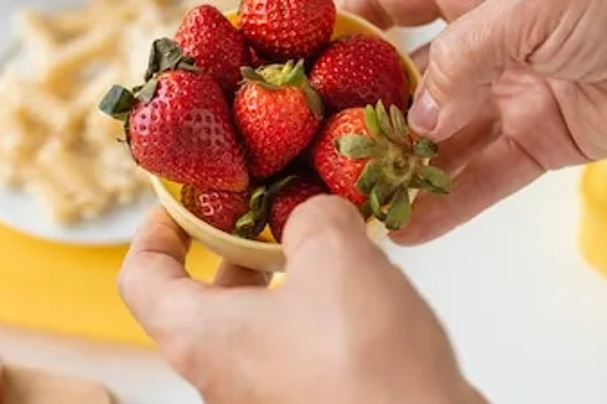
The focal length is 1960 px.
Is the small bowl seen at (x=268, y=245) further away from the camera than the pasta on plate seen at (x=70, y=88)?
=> No.
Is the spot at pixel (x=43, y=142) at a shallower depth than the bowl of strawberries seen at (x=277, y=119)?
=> No.
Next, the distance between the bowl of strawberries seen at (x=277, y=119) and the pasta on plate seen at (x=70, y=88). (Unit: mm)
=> 304 millimetres.
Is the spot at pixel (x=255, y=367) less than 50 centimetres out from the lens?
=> No.
